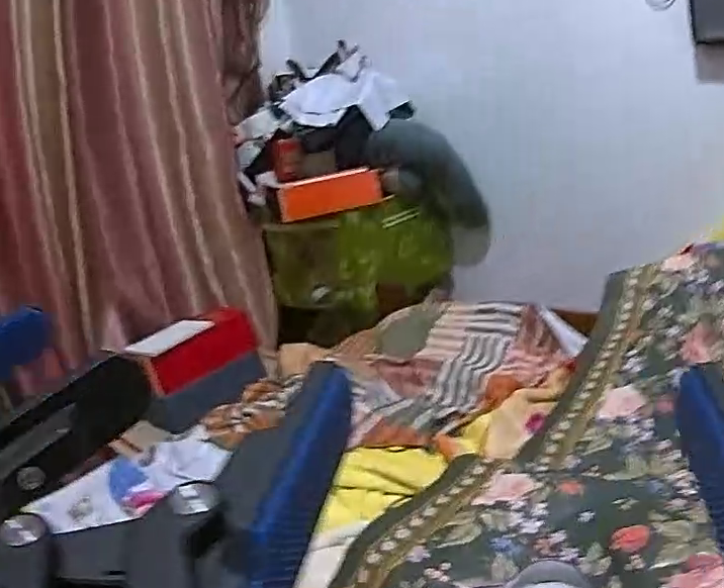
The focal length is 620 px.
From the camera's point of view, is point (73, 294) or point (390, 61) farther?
point (390, 61)

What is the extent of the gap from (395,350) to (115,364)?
1.17 meters

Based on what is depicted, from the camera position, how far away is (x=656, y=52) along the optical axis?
1.39 meters

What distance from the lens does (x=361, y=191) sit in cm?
169.7

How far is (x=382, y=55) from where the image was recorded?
1997mm

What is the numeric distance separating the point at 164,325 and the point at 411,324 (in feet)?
3.02

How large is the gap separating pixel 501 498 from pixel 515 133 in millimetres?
1461

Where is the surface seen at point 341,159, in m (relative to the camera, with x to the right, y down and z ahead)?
(-0.064, -0.376, 1.742)

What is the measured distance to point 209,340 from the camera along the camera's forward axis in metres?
1.33

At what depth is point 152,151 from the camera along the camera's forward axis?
1.84 metres

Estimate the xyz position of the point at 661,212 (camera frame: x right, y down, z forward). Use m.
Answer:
(0.808, -0.214, 1.547)

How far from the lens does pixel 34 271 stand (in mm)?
1619

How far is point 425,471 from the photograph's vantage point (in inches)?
26.49

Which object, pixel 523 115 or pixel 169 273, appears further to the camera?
pixel 169 273

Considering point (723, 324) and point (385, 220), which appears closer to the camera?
point (723, 324)

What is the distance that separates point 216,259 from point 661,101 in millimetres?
1397

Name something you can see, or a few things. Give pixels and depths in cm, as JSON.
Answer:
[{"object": "yellow blanket", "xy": [367, 478], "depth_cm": 65.6}]

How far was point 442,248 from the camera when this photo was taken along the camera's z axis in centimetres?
201.4
